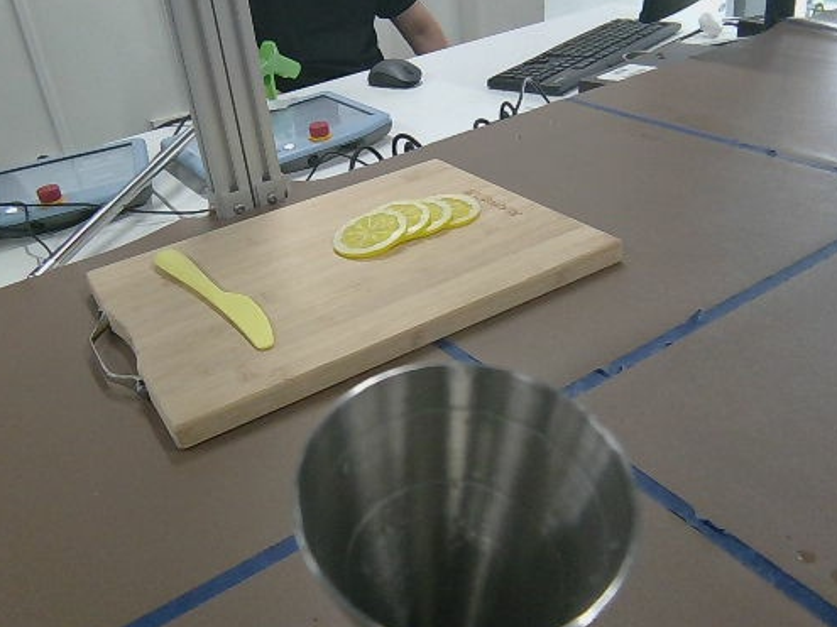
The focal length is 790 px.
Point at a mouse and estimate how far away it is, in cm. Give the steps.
Pixel: (396, 73)
Edge pixels: (369, 73), (421, 73)
Size in the image = 421 - 369 = 52 px
Real size: about 9.5 cm
Depth = focal length * real size / size in the image = 790 * 9.5 / 52 = 144.3 cm
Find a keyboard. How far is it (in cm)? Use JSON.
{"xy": [584, 56], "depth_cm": 135.2}
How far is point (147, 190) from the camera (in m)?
1.035
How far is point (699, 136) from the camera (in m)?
0.753
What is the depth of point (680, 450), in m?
0.391
